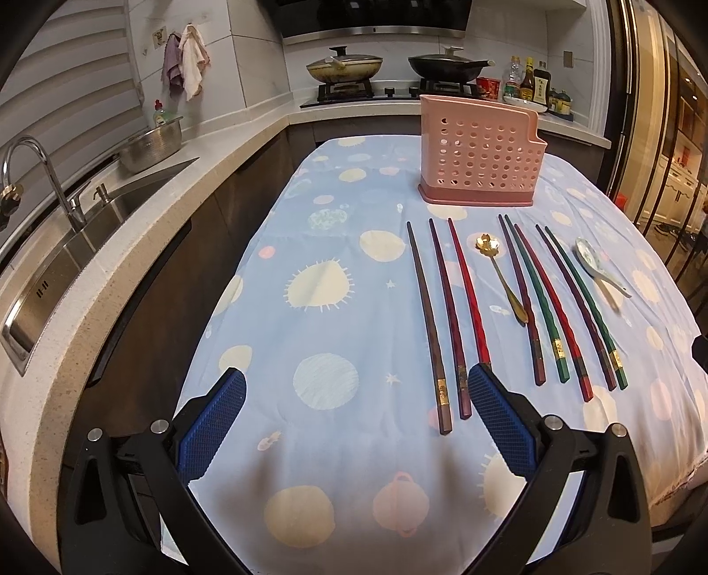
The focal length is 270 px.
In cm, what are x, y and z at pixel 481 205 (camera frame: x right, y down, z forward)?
(18.1, -11.6, 34.6)

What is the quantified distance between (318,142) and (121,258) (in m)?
0.79

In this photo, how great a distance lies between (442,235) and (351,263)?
4.45 inches

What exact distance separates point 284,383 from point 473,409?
0.14 m

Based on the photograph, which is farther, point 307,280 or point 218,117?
point 218,117

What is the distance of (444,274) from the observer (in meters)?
0.26

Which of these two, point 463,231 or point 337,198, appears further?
point 337,198

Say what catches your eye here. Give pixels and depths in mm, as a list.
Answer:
- blue dotted tablecloth-covered table [327, 309]: 239 mm

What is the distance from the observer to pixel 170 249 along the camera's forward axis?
0.33 m

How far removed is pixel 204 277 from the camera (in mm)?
439

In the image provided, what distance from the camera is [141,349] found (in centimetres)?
27.4

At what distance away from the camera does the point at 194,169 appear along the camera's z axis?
0.44 m

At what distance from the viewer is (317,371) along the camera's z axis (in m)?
0.20

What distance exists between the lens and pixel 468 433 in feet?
0.50

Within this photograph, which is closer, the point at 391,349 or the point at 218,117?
the point at 391,349

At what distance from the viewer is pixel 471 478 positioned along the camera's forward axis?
13.0 centimetres

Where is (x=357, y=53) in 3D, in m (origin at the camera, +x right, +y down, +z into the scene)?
(0.013, -1.168, 0.990)

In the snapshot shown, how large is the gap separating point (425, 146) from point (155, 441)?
386 millimetres
